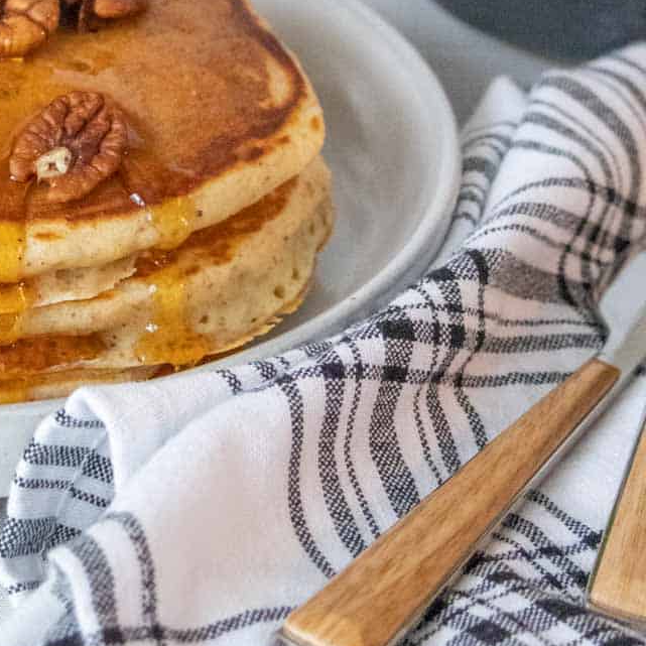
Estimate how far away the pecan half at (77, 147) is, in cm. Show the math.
Edge pixels: (11, 147), (128, 147)
Real size: about 2.1 cm
Size in the image = 128 - 11 = 117 px
Focal length: about 5080 px
Distance from the camera = focal length * real size / size in the image = 5080 * 2.1 / 117 = 91.2 cm
